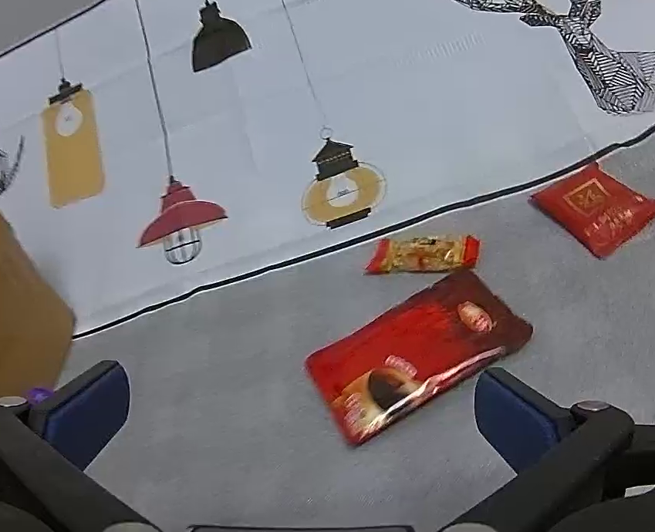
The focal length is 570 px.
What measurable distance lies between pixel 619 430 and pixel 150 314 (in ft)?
1.269

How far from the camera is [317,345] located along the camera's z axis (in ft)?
1.133

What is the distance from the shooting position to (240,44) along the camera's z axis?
47.1cm

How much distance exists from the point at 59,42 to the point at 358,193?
35.0 cm

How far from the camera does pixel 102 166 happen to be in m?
0.486

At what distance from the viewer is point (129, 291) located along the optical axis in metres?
0.450

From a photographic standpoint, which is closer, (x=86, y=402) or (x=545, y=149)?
(x=86, y=402)

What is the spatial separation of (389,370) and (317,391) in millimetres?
43

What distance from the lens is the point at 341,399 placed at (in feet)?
0.988

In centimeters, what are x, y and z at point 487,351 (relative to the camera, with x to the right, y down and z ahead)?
(8.3, 4.4, 29.1)

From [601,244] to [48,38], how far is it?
1.755ft

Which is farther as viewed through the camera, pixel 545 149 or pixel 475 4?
pixel 475 4

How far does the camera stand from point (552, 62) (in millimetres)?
413

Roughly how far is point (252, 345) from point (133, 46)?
31.5cm

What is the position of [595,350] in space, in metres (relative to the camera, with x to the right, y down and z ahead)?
(0.134, 0.043, 0.267)

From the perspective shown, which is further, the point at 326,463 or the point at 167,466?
the point at 167,466

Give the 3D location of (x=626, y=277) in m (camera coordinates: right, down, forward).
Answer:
(0.165, 0.008, 0.291)

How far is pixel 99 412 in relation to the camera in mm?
114

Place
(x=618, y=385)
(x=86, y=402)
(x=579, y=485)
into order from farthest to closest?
(x=618, y=385) → (x=86, y=402) → (x=579, y=485)

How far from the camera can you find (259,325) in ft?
1.233

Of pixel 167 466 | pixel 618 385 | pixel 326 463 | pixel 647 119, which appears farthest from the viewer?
pixel 647 119

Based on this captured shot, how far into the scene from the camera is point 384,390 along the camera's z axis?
0.972 feet
